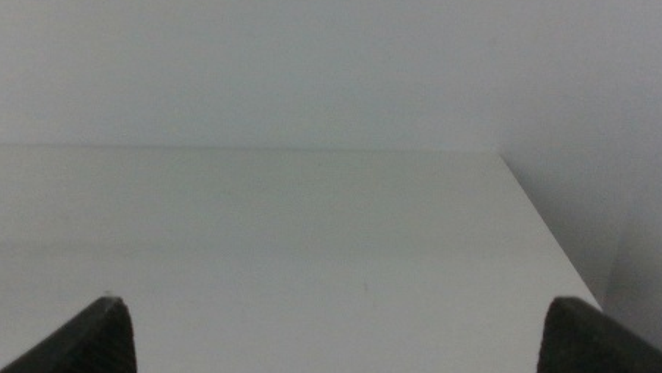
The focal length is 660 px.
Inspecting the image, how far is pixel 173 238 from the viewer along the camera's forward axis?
49.7 cm

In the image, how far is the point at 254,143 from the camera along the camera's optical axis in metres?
0.64

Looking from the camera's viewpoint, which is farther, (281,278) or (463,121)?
(463,121)

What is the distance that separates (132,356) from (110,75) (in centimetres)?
52.7

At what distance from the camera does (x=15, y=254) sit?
469mm

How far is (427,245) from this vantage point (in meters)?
0.51

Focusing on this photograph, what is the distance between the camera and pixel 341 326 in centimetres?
41.6

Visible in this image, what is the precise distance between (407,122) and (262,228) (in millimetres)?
203

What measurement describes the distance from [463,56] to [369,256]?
0.762 ft

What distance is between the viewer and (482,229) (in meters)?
0.54

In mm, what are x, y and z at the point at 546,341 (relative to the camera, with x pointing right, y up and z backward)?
(37, -27, -119)

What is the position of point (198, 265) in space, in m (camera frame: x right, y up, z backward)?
(-0.094, -0.056, -0.468)

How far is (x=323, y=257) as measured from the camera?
1.588ft

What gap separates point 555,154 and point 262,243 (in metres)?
0.33

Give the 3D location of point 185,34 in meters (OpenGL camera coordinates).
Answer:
(-0.130, 0.136, -0.585)

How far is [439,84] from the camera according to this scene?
2.057 feet

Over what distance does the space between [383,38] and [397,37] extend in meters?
0.01

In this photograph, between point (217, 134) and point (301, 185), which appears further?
point (217, 134)

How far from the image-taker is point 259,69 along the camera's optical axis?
60.6 centimetres

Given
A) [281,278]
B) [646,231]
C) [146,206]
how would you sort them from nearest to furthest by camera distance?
[281,278] < [146,206] < [646,231]

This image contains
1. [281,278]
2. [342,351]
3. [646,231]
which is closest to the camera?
[342,351]

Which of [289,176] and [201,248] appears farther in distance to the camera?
[289,176]

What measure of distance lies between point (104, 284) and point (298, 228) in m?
0.15
